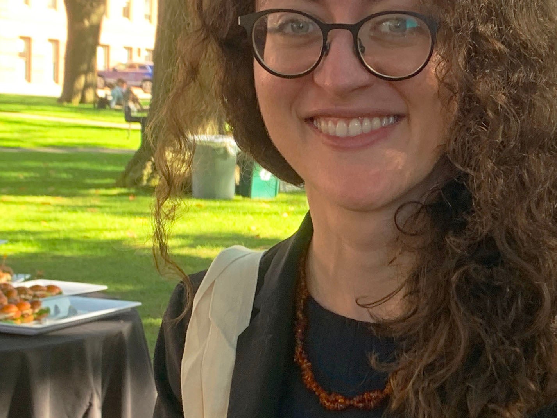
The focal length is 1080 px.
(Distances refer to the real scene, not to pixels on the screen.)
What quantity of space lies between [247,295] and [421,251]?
38cm

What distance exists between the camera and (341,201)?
1827mm

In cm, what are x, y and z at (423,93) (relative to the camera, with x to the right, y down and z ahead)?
(24, -19, 178)

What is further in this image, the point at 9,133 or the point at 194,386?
the point at 9,133

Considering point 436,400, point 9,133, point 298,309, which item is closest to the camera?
point 436,400

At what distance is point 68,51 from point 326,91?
33.8 m

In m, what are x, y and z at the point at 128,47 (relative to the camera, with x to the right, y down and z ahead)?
(-8.80, -9.44, 63.01)

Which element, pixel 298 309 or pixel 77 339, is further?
pixel 77 339

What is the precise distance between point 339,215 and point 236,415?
38cm

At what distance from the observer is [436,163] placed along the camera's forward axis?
1.86 m

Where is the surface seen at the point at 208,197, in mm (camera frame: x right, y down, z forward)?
(-925, -155, 14249)

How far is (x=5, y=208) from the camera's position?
12646mm

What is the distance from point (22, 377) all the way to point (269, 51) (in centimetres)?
220

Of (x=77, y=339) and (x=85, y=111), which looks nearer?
(x=77, y=339)

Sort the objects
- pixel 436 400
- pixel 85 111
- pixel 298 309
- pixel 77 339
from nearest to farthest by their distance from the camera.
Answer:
pixel 436 400 < pixel 298 309 < pixel 77 339 < pixel 85 111

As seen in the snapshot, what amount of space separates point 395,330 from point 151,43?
6533cm

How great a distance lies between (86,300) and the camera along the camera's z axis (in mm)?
4509

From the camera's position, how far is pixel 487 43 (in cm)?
174

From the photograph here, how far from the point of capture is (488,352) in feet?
5.47

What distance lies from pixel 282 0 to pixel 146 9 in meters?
63.4

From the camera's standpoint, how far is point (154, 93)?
8470mm

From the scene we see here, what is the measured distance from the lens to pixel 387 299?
1.87 m

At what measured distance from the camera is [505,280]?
1.70 meters
